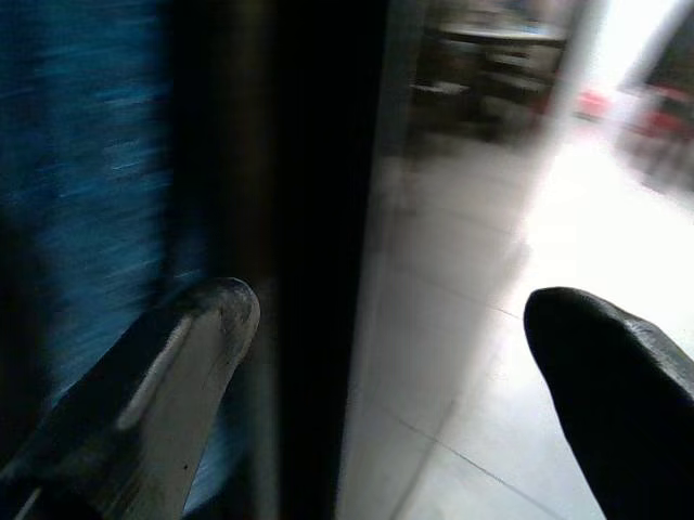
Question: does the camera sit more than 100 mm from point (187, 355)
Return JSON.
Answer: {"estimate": false}

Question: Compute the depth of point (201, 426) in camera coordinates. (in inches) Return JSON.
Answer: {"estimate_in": 3.0}

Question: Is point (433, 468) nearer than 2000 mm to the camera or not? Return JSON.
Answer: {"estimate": true}

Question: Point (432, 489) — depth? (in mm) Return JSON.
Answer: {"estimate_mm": 844}

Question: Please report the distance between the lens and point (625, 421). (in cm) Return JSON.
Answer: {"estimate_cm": 7.0}

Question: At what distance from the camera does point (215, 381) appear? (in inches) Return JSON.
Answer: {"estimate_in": 3.3}

